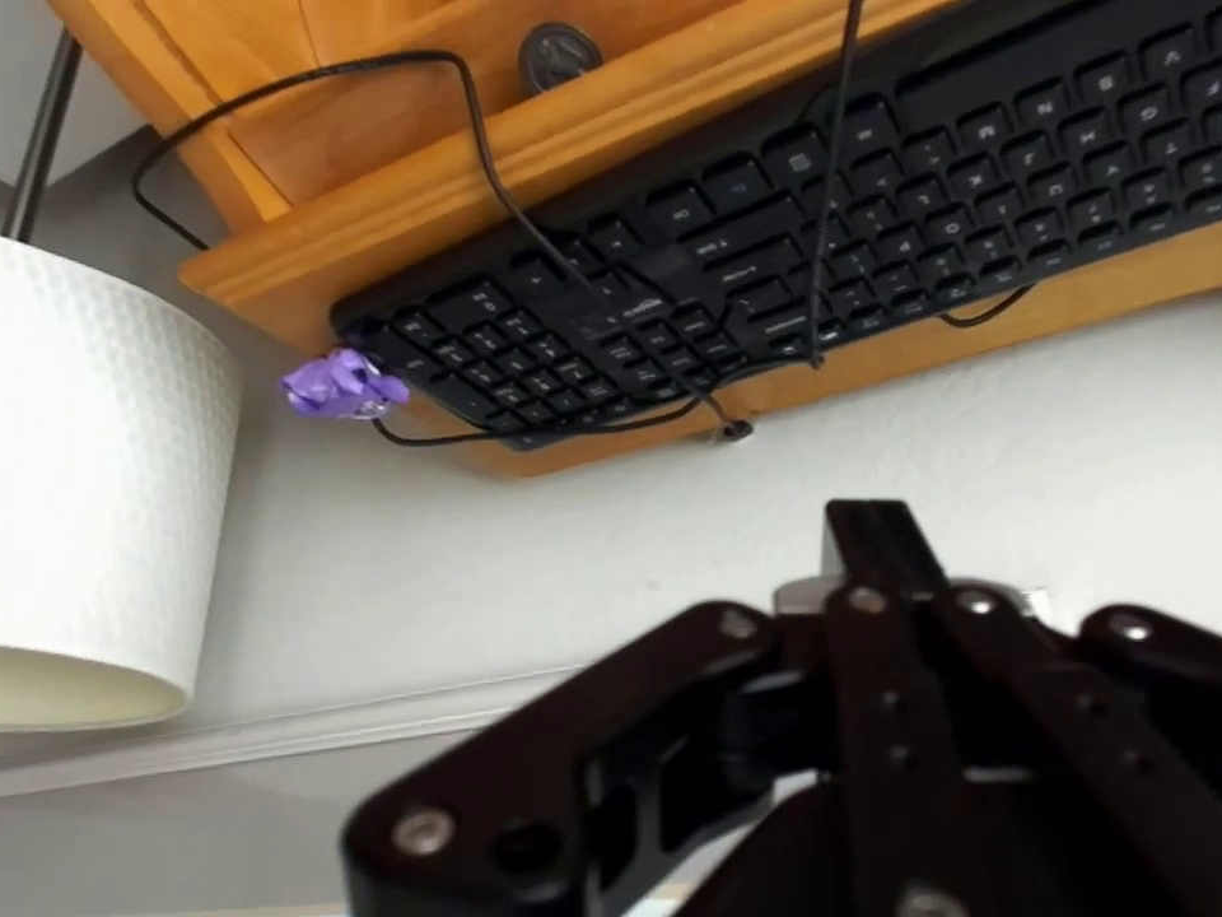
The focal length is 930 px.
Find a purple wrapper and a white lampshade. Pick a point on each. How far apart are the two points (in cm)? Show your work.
Purple wrapper: at (341, 386), depth ≈ 41.1 cm
White lampshade: at (26, 471), depth ≈ 49.1 cm
Gap in the image plane ≈ 19.9 cm
Depth gap = 49.1 − 41.1 = 8.0 cm
Distance = √(gap in the image plane² + depth gap²) = √(19.9² + 8.0²) = 21.4 cm
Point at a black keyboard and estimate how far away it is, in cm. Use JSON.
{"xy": [763, 242], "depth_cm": 35.8}
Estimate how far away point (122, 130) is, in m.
0.94
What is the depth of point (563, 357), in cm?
42.1
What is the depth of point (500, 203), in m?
0.35
